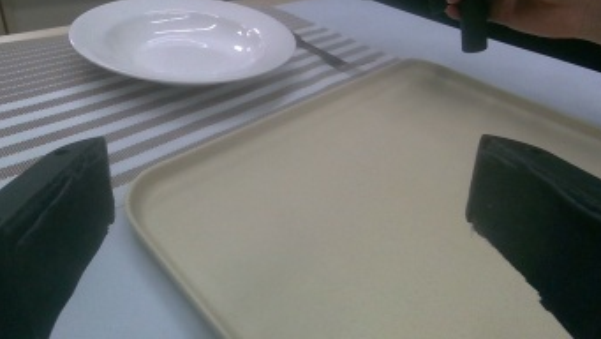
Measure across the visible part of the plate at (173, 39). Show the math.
Actual size ≈ 20.9 cm
Opposite edges: (69, 39), (293, 39)
Apparent size = 293 - 69 = 224 px
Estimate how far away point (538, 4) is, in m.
0.333
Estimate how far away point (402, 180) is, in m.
0.270
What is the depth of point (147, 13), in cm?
42.2
